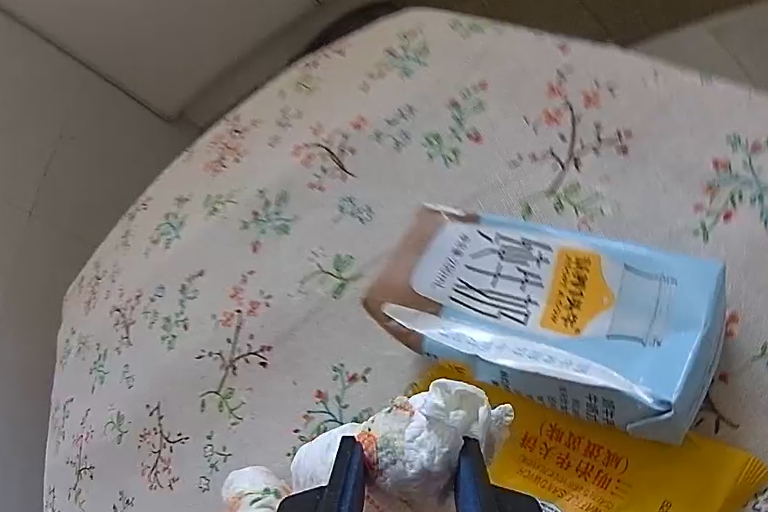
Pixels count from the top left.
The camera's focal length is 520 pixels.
the light blue carton - width (cm):
5.5
spatial distance the light blue carton at x=608, y=330 to the yellow wrapper at x=659, y=508 (cm):
5.8
